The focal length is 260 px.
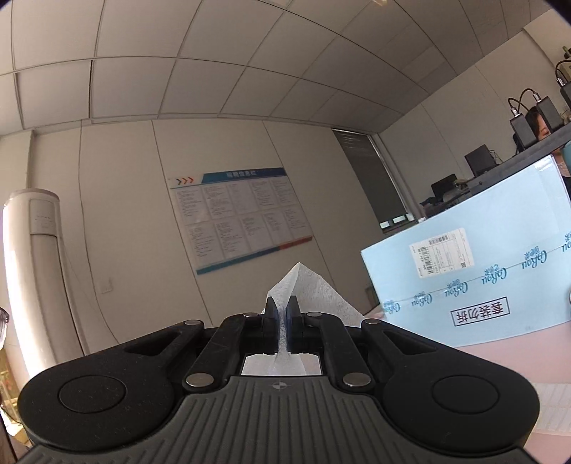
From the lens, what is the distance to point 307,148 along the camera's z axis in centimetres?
297.8

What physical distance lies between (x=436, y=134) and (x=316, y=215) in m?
2.645

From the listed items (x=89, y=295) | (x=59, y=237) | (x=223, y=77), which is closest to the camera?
(x=59, y=237)

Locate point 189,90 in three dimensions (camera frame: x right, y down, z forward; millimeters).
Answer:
(-735, -1250, 1908)

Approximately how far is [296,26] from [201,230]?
70.02 inches

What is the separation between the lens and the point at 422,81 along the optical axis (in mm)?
2826

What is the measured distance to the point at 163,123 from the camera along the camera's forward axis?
207.7 cm

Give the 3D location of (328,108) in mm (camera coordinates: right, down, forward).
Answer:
(639, -1599, 2955)

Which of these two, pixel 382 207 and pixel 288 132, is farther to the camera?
pixel 382 207

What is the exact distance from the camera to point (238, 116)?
2.543 metres

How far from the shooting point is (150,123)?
200.7 centimetres

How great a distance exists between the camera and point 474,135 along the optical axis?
2905 mm

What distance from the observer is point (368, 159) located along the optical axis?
148.83 inches

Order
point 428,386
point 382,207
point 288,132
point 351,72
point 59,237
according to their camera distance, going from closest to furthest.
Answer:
point 428,386, point 59,237, point 351,72, point 288,132, point 382,207

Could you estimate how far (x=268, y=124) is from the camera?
109.18 inches

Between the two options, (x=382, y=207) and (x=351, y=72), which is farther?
(x=382, y=207)

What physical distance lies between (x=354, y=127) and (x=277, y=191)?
6.893 feet

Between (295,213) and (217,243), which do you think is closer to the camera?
(217,243)

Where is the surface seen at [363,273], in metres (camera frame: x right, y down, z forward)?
(0.922, 0.374, 2.718)

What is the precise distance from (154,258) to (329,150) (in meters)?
2.493

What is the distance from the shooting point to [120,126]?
1.843 m

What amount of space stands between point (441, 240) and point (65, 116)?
2423mm

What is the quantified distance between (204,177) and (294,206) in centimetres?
88.3
